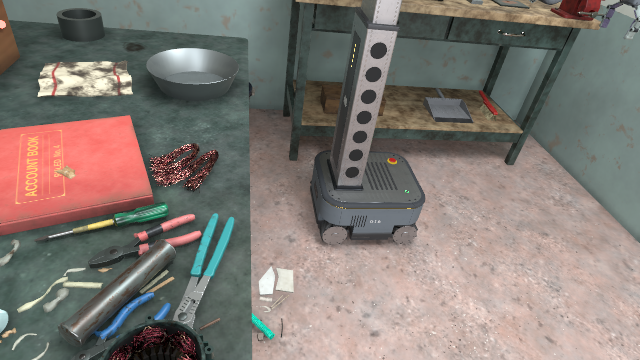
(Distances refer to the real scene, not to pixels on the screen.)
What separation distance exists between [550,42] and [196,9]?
1894 mm

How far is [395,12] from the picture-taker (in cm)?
136.3

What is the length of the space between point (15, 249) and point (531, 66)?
3.079 metres

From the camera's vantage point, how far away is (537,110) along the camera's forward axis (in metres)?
2.357

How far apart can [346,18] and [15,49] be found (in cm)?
129.1

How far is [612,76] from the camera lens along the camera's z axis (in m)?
2.304

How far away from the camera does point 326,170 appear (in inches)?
73.70

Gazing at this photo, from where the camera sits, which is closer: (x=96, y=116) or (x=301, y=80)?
(x=96, y=116)

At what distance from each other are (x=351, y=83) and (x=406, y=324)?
3.054 ft

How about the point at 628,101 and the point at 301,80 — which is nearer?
the point at 301,80

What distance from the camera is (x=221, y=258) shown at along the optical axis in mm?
618

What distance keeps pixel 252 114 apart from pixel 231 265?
7.129ft

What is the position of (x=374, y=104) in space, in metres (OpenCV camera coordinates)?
(0.203, -0.281, 1.547)

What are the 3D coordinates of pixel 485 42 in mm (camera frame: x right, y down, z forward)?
(819, -681, 2056)

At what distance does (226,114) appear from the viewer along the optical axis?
3.162 feet

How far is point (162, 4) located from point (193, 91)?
1634 mm

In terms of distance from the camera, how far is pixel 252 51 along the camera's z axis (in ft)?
8.275

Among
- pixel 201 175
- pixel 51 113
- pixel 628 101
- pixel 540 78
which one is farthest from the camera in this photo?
pixel 540 78

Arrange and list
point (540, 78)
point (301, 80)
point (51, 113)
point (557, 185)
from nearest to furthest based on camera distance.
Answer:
point (51, 113) < point (301, 80) < point (557, 185) < point (540, 78)

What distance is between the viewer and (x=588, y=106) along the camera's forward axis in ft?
8.075

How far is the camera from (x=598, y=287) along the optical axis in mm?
1850

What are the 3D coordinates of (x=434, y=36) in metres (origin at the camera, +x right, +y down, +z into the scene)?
(0.551, -0.691, 1.999)

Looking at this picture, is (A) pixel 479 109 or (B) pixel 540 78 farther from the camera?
(B) pixel 540 78
